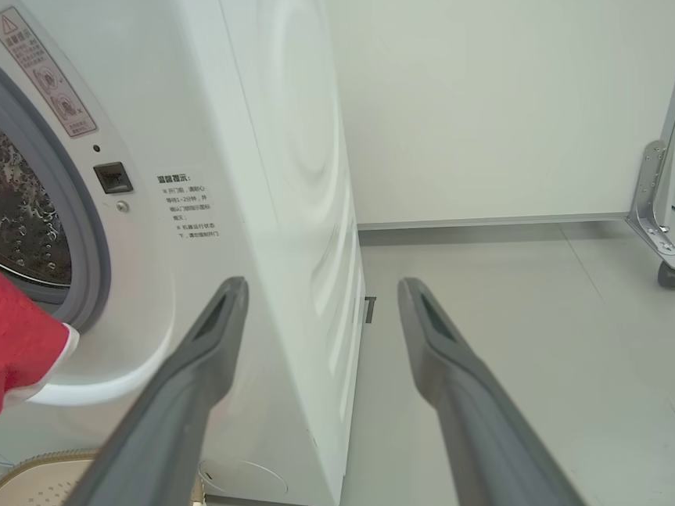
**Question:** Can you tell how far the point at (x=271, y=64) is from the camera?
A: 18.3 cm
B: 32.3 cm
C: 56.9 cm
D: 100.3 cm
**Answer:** B: 32.3 cm

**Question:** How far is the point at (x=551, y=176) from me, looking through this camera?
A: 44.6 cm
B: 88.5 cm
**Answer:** B: 88.5 cm

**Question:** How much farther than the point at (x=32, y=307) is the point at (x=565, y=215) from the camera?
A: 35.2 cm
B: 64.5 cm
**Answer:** B: 64.5 cm

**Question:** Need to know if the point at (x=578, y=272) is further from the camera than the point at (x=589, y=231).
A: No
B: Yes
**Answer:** A: No

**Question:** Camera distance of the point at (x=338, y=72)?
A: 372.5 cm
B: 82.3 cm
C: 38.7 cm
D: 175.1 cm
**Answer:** B: 82.3 cm

